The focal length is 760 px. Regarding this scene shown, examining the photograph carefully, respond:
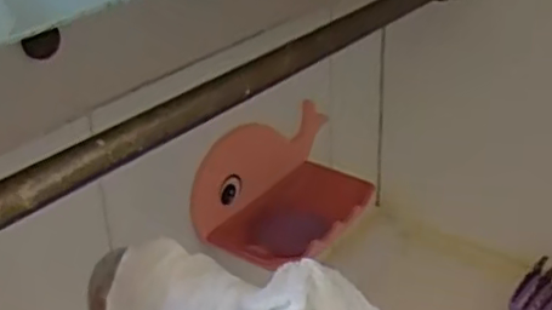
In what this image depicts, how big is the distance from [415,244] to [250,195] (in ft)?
0.763

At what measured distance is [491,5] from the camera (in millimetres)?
606

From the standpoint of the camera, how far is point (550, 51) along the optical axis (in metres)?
0.646

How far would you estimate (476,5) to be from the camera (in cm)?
60.0

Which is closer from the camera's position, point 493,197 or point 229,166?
point 229,166

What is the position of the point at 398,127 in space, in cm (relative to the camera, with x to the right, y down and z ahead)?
(11.9, -2.6, 73.5)

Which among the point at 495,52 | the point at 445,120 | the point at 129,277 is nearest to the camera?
the point at 129,277

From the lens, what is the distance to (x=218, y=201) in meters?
0.559

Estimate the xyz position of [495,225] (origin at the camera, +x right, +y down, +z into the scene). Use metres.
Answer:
(0.235, 0.076, 0.808)

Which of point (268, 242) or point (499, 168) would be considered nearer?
point (268, 242)

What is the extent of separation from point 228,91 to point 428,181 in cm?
43.5

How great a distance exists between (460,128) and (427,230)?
0.111 m

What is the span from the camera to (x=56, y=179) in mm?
319

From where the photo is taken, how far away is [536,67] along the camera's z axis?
668 mm

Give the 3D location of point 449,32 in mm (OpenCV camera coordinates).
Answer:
(143, -101, 626)

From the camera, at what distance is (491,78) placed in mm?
685

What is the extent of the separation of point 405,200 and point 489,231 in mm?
100

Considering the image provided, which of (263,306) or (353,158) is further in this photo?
(353,158)

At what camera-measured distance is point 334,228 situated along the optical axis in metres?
0.549

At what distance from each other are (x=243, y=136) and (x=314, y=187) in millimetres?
76

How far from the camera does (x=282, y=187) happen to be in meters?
0.596

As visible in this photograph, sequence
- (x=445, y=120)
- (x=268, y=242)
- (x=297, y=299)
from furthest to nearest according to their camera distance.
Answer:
(x=445, y=120)
(x=268, y=242)
(x=297, y=299)

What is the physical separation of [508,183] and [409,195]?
10.2cm
